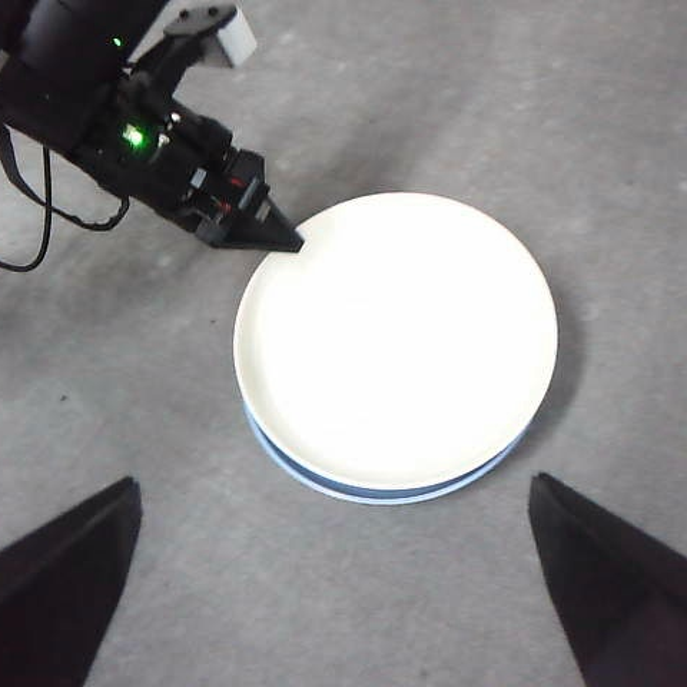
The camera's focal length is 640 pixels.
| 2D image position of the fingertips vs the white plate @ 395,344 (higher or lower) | lower |
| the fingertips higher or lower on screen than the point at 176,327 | lower |
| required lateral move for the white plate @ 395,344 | right |
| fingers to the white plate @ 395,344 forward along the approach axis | 30 cm |
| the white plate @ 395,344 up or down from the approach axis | down |
